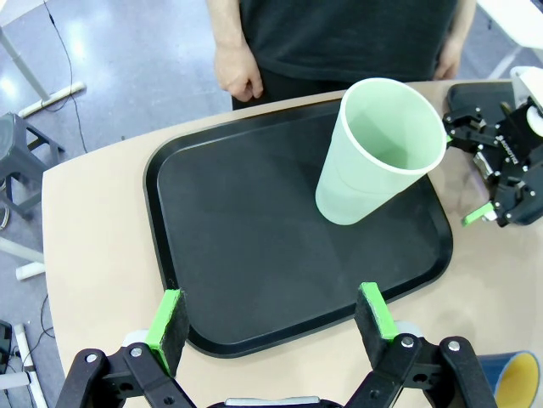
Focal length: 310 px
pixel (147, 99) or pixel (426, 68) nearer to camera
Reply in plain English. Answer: Pixel (426, 68), by the look of it.
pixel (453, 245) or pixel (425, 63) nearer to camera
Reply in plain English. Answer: Pixel (453, 245), by the look of it.
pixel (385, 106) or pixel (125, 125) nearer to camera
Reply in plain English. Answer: Pixel (385, 106), by the look of it.
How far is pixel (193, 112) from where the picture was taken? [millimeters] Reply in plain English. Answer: It's 1410 mm away.
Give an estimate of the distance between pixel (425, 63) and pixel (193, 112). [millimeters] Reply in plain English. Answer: I get 1194 mm.
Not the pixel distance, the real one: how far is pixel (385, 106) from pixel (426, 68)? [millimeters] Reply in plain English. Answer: Around 284 mm.
